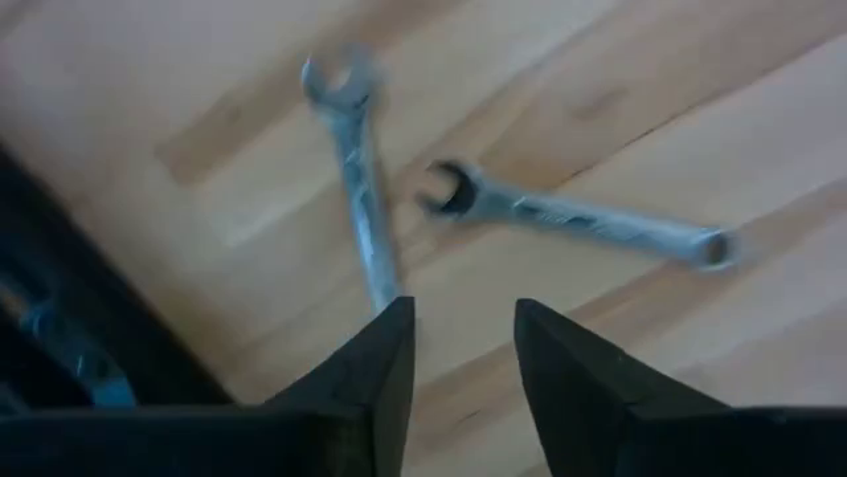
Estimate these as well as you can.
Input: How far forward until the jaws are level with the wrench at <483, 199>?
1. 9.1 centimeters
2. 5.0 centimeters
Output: 2. 5.0 centimeters
